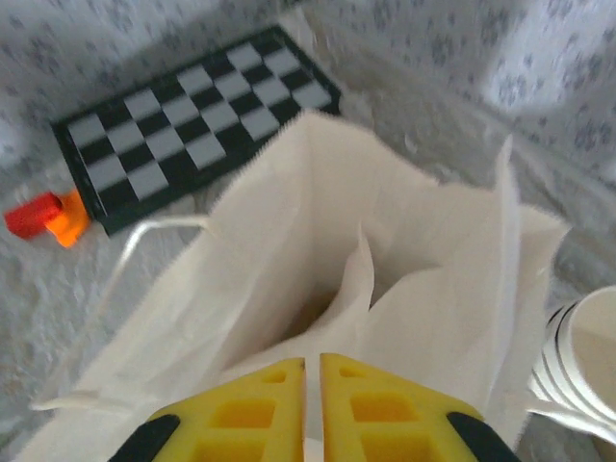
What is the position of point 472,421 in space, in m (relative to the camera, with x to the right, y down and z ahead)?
(0.026, 0.031, 0.061)

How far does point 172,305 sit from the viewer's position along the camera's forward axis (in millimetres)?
141

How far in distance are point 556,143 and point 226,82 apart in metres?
0.466

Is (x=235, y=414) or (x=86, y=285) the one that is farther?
(x=86, y=285)

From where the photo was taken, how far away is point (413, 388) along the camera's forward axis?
0.236ft

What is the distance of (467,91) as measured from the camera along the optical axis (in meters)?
0.563

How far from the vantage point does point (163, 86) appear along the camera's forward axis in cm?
52.7

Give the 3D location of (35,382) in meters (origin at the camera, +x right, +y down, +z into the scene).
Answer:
(-0.297, 0.164, 0.403)

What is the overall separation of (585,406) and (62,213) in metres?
0.557

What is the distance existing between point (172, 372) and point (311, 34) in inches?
24.22

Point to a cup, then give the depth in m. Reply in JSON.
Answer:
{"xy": [590, 337], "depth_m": 0.239}

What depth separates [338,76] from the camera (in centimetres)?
58.0

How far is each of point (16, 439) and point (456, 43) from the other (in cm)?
70.9

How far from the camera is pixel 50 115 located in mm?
540

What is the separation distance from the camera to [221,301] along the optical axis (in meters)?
0.162

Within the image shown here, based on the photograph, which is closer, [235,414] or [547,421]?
[235,414]

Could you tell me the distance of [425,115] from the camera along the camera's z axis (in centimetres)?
54.0

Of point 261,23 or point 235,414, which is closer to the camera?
point 235,414
